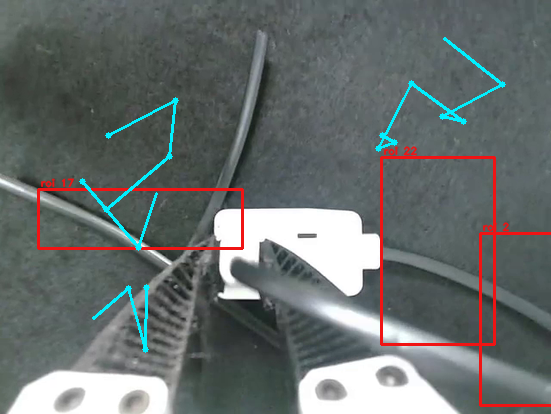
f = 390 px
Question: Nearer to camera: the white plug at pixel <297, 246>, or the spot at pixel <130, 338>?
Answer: spot at pixel <130, 338>

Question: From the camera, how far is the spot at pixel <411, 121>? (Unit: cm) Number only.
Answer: 14

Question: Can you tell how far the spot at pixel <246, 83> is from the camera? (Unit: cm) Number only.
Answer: 15

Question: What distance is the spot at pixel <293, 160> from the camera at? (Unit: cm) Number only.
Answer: 14

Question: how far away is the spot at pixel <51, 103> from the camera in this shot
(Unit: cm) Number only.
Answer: 15

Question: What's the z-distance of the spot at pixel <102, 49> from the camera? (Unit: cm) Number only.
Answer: 15

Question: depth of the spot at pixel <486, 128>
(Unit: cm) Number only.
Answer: 14

